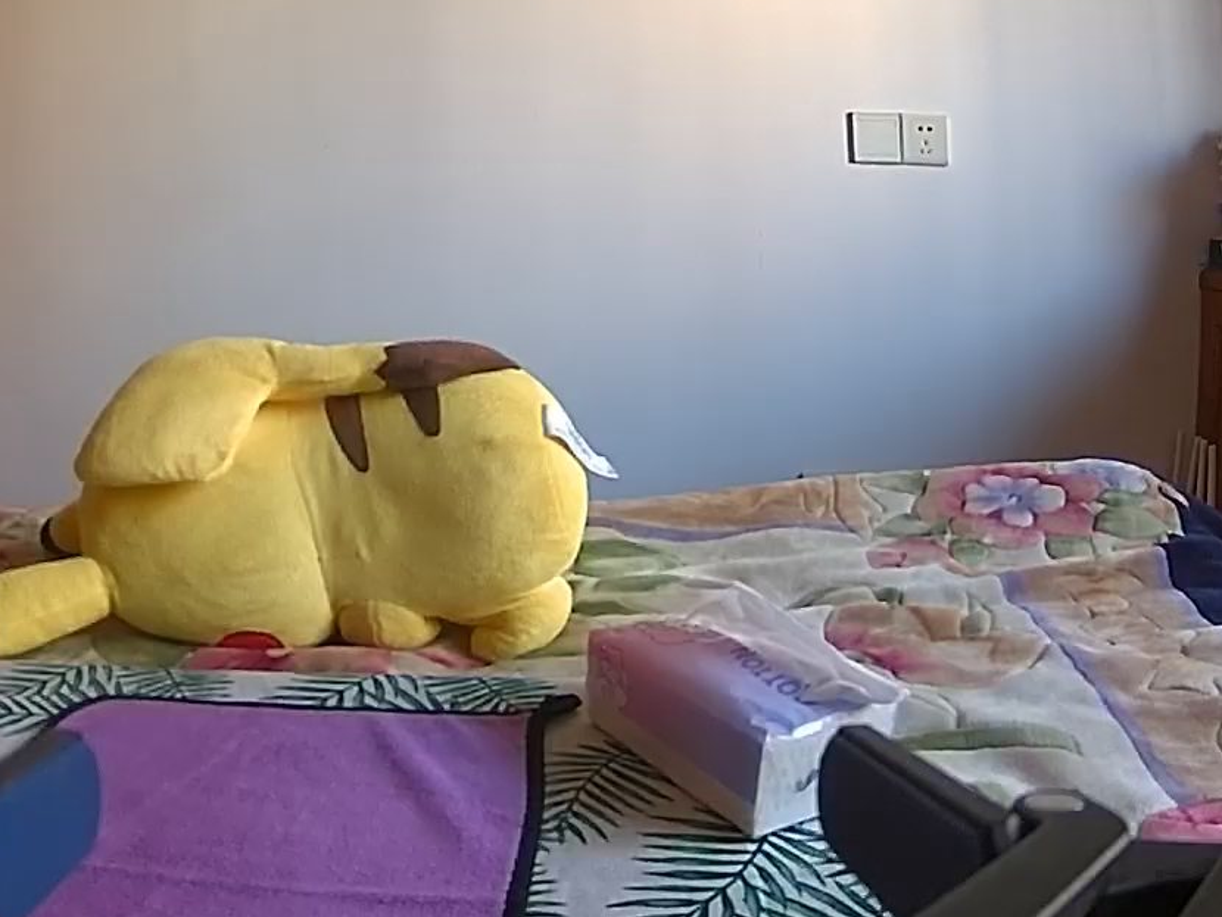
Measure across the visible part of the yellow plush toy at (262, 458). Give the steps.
Real size ≈ 21.0 cm
Edges: (262, 340), (262, 632)
Size in the image = 632 - 340 = 292 px
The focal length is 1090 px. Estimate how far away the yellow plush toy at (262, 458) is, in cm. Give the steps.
Distance = focal length * real size / size in the image = 1090 * 21.0 / 292 = 78.4 cm
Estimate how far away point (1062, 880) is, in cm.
7.1
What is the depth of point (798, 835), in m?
0.462
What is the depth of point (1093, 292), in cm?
157.1
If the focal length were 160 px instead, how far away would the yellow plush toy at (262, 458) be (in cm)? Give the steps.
Distance = focal length * real size / size in the image = 160 * 21.0 / 292 = 11.5 cm
